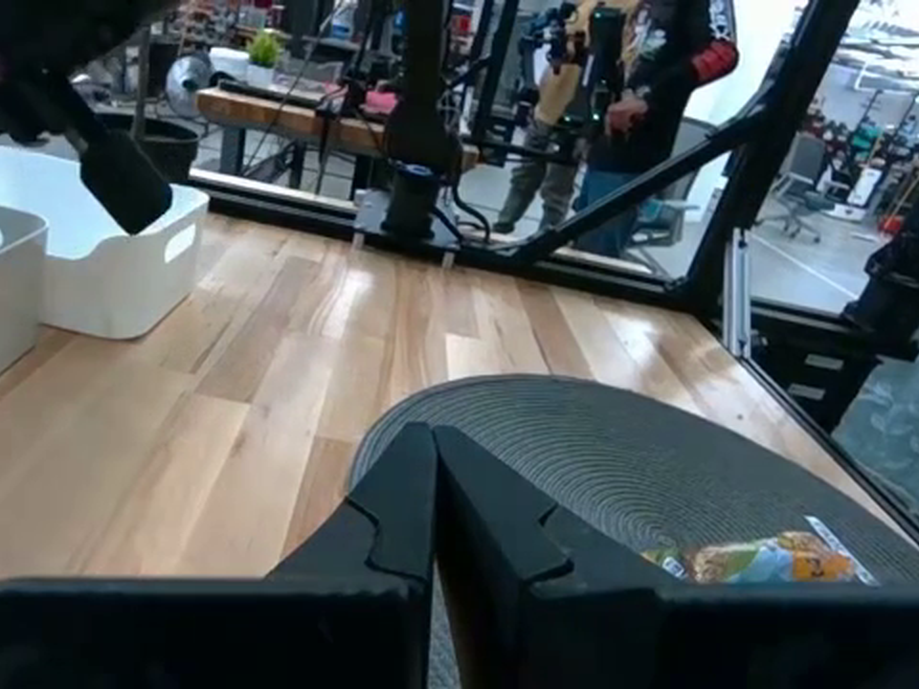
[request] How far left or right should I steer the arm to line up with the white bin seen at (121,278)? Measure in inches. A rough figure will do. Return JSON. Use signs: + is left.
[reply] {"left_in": 7}
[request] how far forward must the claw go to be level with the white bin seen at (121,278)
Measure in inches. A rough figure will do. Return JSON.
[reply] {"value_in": 12}
